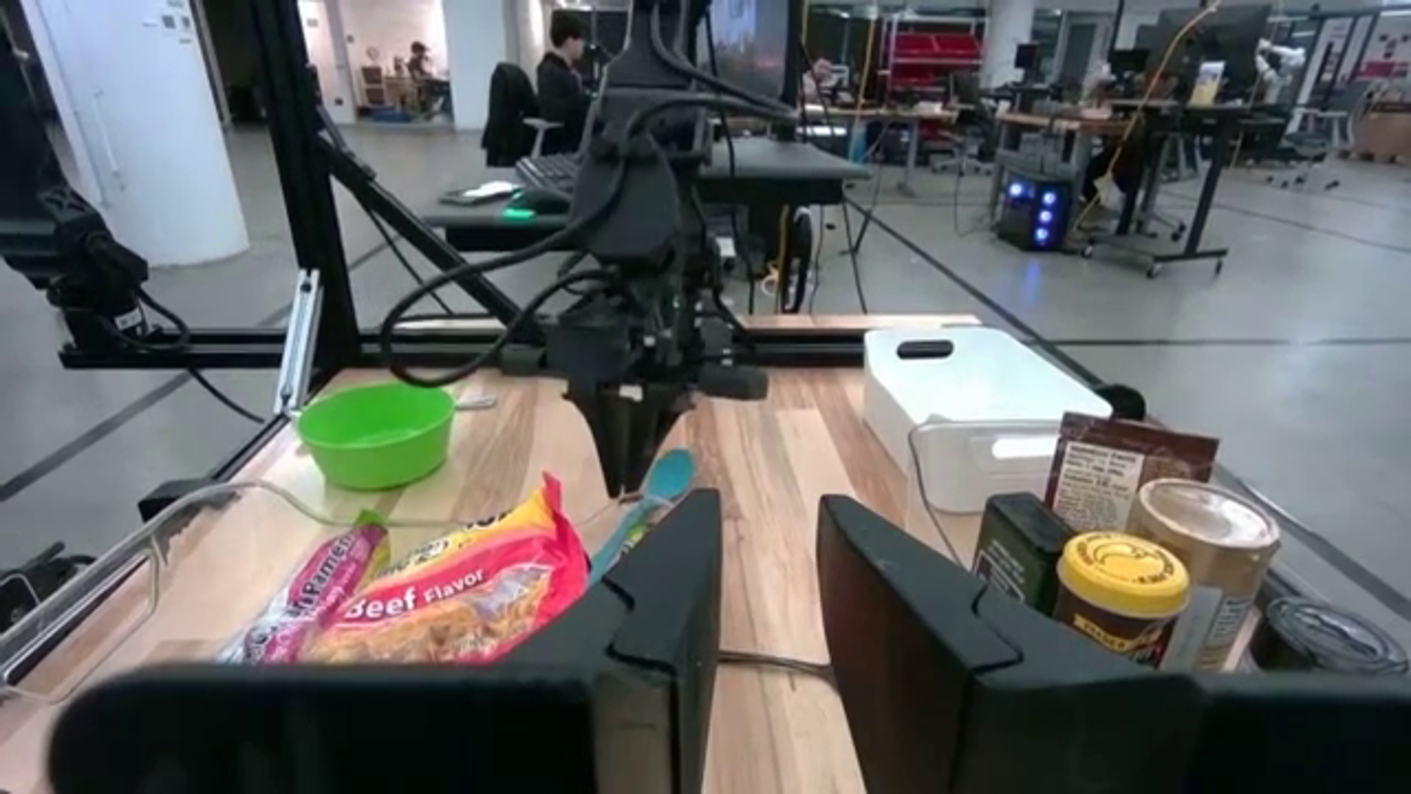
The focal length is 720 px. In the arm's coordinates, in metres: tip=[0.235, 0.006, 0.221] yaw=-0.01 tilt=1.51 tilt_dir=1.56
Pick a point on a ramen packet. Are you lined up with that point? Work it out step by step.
Ramen packet: pixel (488, 583)
Where the gripper would land, going straight down: below the picture
Error right in the picture ≈ -0.093 m
Error up in the picture ≈ 0.133 m
Picture right, in the arm's axes = (cos(yaw), sin(yaw)) = (cos(-0.01), sin(-0.01)) = (1.000, -0.010)
Picture up, in the arm's axes = (-sin(yaw), cos(yaw)) = (0.010, 1.000)
Move = error right × picture right + error up × picture up = -0.093 × (1.000, -0.010) + 0.133 × (0.010, 1.000) = (-0.092, 0.134) m
Target = tip + move = (0.235, 0.006) + (-0.092, 0.134) = (0.143, 0.140) m
Distance to move = √((-0.092)² + 0.134²) = 0.163 m
Lined up (within 0.02 m)? 0.163 ≥ 0.02, so no
